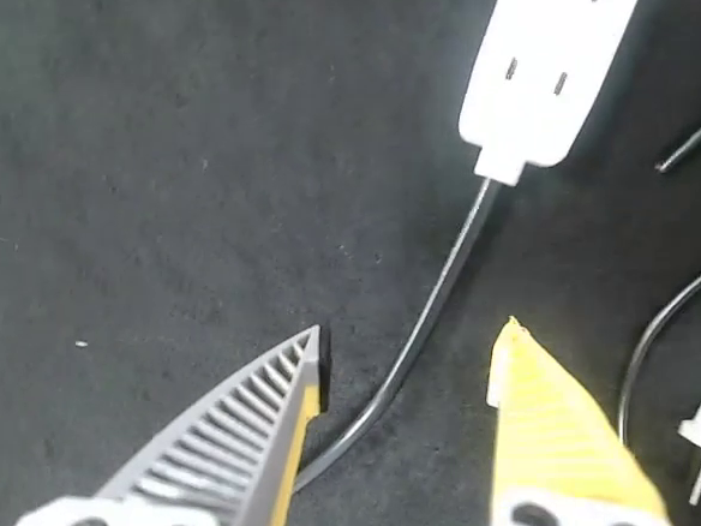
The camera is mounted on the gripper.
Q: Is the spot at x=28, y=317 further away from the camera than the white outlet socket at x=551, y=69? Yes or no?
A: Yes
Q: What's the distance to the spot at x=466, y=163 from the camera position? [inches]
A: 6.1 in
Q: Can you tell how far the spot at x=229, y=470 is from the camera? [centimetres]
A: 8.6 cm
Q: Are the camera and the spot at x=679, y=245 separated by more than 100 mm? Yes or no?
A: Yes
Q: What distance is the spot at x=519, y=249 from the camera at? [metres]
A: 0.154 m
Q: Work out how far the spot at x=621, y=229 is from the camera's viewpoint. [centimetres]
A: 14.8 cm
